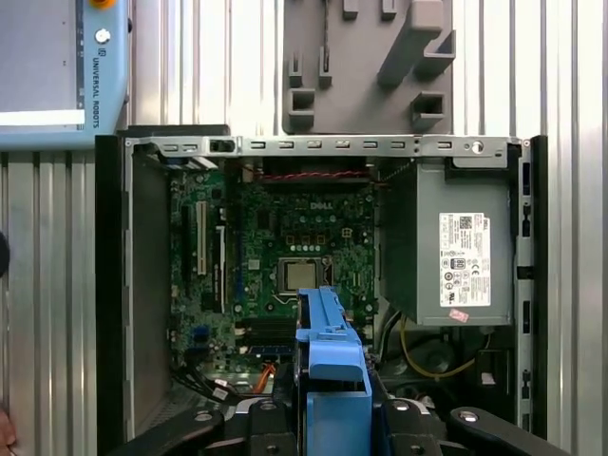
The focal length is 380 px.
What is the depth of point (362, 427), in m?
0.124
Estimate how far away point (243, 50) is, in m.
0.463
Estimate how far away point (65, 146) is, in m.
0.429
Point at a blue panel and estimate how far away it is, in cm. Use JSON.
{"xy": [104, 85], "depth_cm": 42.0}
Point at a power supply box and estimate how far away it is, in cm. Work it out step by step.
Location: (418, 237)
Edges: (448, 160), (448, 325)
Size in the image = 325 − 160 = 165 px
Real size ≈ 13.6 cm
Distance from the camera = focal length × real size / size in the image = 380 × 13.6 / 165 = 31.3 cm
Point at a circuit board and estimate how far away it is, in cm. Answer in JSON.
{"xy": [266, 229], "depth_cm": 45.0}
